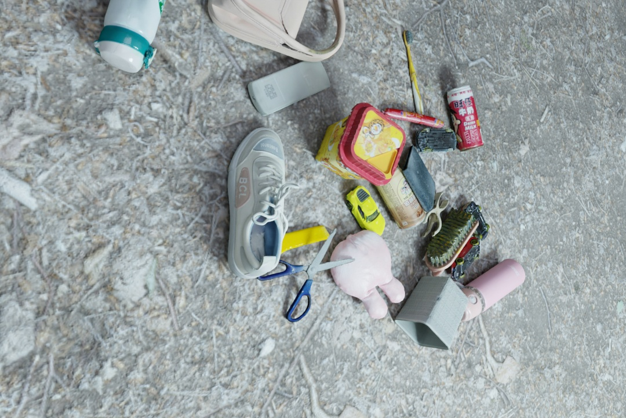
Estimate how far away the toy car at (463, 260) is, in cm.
112.0
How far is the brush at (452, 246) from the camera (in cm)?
108.3
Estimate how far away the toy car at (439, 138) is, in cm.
108.7
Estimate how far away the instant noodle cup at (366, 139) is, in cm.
90.8
